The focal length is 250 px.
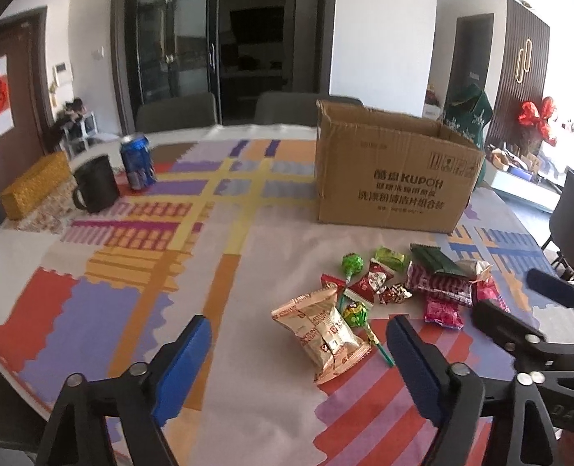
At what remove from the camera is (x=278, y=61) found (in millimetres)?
2931

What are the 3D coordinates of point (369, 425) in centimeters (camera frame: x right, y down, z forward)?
(6.7, 15.8, 15.5)

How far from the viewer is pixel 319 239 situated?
0.34 metres

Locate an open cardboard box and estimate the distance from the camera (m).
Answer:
(396,176), 0.298 m

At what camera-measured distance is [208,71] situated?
4.479ft

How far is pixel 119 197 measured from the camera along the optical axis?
17.29 inches

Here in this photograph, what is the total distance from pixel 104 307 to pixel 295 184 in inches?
14.43

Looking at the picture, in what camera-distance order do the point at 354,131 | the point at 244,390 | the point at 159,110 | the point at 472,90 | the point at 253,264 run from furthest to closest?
the point at 159,110 → the point at 472,90 → the point at 253,264 → the point at 354,131 → the point at 244,390

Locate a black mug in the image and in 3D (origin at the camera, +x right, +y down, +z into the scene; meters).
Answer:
(96, 184), at (-0.363, -0.098, 0.376)

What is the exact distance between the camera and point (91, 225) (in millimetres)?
371

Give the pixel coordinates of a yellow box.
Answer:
(35, 184)

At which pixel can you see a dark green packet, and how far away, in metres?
(435, 260), 0.267 metres

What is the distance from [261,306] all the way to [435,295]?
0.624ft

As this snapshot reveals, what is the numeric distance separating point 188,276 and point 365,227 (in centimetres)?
25.1

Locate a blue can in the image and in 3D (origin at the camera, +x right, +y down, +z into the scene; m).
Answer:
(137, 162), at (-0.288, -0.140, 0.414)

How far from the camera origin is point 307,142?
2.130 feet

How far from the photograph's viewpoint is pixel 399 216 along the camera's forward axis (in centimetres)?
33.8

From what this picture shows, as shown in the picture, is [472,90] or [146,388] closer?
[146,388]

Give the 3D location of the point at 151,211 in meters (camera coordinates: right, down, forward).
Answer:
(-0.234, -0.040, 0.393)

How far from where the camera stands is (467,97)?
408 millimetres

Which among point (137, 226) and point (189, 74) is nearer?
point (137, 226)

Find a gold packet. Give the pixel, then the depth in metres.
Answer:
(326, 332), 0.193 metres

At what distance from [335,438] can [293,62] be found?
1803 millimetres
